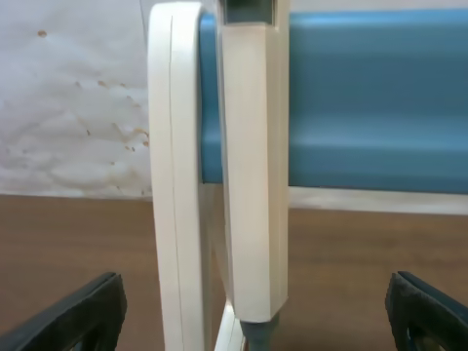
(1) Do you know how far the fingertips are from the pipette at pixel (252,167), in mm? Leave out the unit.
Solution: 35
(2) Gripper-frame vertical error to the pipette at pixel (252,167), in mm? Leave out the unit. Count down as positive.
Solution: -26
